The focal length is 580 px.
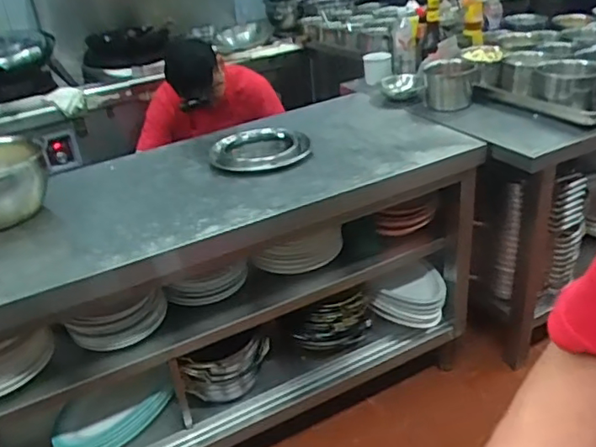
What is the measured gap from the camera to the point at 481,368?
5.969ft

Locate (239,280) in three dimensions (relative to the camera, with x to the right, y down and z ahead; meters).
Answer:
(-0.151, 0.147, 1.502)

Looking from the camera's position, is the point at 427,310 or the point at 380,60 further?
the point at 380,60

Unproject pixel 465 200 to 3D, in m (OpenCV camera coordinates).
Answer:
(0.464, -0.064, 1.614)

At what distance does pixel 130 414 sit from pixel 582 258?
1.409 metres

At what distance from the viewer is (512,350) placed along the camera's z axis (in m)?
1.850

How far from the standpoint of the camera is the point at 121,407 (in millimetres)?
1532

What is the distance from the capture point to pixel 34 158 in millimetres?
1452

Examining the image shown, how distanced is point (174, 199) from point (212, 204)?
13.6 centimetres

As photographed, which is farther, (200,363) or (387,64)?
(387,64)

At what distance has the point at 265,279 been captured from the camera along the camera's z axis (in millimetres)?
1533

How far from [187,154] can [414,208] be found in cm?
66.1

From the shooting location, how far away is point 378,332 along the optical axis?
1.688 metres

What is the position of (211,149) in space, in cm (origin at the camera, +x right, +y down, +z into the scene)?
(-24.5, -21.1, 164.8)

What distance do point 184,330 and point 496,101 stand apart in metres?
1.089

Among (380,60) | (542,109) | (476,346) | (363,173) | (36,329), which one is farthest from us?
(380,60)

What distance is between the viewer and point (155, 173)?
1646mm

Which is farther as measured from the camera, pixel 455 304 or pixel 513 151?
pixel 455 304

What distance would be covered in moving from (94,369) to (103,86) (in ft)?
5.606

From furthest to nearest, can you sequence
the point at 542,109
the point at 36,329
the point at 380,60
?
the point at 380,60 → the point at 542,109 → the point at 36,329

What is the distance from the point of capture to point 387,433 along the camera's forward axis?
1.606 m

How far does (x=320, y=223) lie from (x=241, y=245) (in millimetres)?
206

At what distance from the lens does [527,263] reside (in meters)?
1.783
